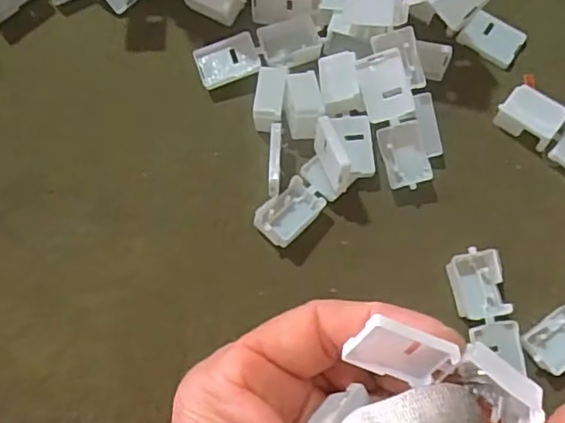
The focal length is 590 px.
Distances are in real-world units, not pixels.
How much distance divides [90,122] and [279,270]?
0.108 meters

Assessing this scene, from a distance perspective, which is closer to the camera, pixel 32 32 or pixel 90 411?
pixel 90 411

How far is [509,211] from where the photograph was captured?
0.249 m

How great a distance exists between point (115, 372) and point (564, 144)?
0.209 m

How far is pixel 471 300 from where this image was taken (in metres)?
0.236

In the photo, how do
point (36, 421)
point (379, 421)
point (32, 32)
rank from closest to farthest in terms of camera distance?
point (379, 421) < point (36, 421) < point (32, 32)

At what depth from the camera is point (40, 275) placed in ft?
0.794

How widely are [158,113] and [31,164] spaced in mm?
60

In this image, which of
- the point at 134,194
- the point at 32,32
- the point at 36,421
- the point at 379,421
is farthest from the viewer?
the point at 32,32

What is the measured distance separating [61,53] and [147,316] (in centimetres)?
13.1

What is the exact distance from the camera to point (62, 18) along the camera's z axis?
0.276m

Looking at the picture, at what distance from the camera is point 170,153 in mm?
255

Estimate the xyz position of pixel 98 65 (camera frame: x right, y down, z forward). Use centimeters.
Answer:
(-8.5, -6.7, 27.0)

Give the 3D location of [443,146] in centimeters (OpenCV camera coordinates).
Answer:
(7.0, -2.8, 25.4)

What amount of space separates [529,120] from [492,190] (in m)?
0.033

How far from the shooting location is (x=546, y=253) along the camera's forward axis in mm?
244

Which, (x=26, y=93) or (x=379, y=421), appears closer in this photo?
(x=379, y=421)

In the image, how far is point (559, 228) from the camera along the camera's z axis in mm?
249

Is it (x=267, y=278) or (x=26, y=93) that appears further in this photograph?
(x=26, y=93)

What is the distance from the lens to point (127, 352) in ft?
0.757

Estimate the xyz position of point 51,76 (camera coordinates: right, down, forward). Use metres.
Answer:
(-0.106, -0.062, 0.269)

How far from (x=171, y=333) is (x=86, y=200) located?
0.068 meters

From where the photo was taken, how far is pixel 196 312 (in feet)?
0.772
